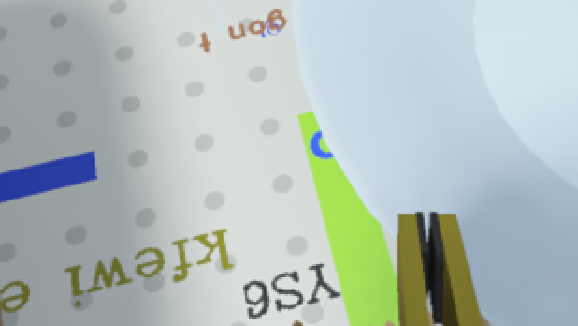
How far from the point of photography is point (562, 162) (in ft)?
0.59

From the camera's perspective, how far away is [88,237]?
0.19m

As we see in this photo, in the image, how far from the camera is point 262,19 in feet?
0.71

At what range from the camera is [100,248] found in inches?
7.50

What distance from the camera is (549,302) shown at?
0.15 m

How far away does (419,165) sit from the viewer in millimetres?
170

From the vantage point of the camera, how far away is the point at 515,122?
187mm

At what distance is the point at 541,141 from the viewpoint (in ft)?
0.60
